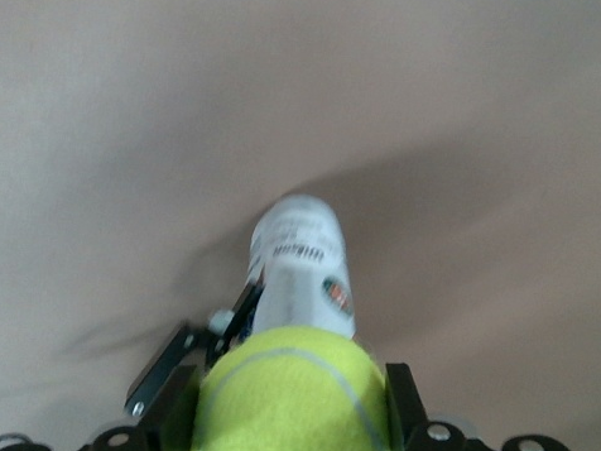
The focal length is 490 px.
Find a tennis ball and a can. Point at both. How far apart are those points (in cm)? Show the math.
Tennis ball: at (289, 418), depth ≈ 12.1 cm
Can: at (302, 267), depth ≈ 29.6 cm
Gap across the image ≈ 1.7 cm
Depth gap = 29.6 − 12.1 = 17.5 cm
Total distance = √(gap across the image² + depth gap²) = √(1.7² + 17.5²) = 17.6 cm
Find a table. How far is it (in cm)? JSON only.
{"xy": [106, 90], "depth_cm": 36.4}
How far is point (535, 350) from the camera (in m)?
0.496
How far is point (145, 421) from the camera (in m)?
0.121
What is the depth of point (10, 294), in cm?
45.5
